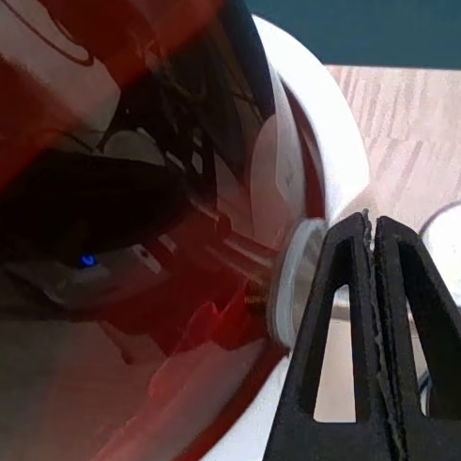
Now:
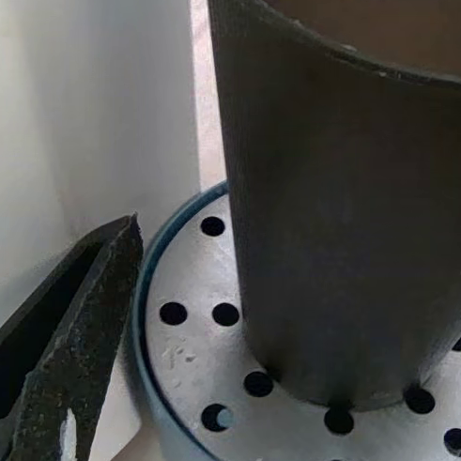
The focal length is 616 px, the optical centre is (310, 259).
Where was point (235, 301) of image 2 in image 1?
hidden
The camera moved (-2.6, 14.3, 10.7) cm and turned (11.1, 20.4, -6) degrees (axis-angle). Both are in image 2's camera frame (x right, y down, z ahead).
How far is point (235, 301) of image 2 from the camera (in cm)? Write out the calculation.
Match in image 1: hidden, so can't triangulate
Estimated depth ≈ 18.3 cm
